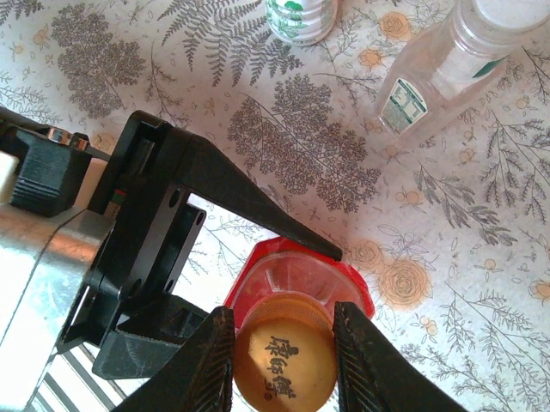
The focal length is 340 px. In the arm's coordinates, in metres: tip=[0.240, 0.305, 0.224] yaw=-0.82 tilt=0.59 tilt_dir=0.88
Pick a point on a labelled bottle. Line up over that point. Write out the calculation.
Labelled bottle: pixel (445, 66)
Where the gripper would land: (283, 321)
Gap right in the image ≈ 0.090 m
Gap up in the image ≈ 0.125 m
Image right, in the arm's axes = (cos(yaw), sin(yaw)) = (cos(-0.82), sin(-0.82)) = (0.682, -0.731)
Image up, in the arm's axes = (-sin(yaw), cos(yaw)) = (0.731, 0.682)
Move = gap right * image right + gap up * image up = 0.090 * (0.682, -0.731) + 0.125 * (0.731, 0.682) = (0.153, 0.019) m
New position = tip + move = (0.240, 0.305) + (0.153, 0.019) = (0.393, 0.324) m
Distance to move = sqrt(0.153^2 + 0.019^2) = 0.154 m
Lined up before the move (within 0.02 m)? 0.154 >= 0.02, so no
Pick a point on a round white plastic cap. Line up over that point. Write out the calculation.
Round white plastic cap: pixel (516, 16)
Where the gripper would land: (283, 321)
Gap right in the image ≈ 0.105 m
Gap up in the image ≈ 0.122 m
Image right, in the arm's axes = (cos(yaw), sin(yaw)) = (cos(-0.82), sin(-0.82)) = (0.682, -0.731)
Image up, in the arm's axes = (-sin(yaw), cos(yaw)) = (0.731, 0.682)
Move = gap right * image right + gap up * image up = 0.105 * (0.682, -0.731) + 0.122 * (0.731, 0.682) = (0.161, 0.006) m
New position = tip + move = (0.240, 0.305) + (0.161, 0.006) = (0.401, 0.311) m
Distance to move = sqrt(0.161^2 + 0.006^2) = 0.161 m
Lined up before the move (within 0.02 m)? 0.161 >= 0.02, so no
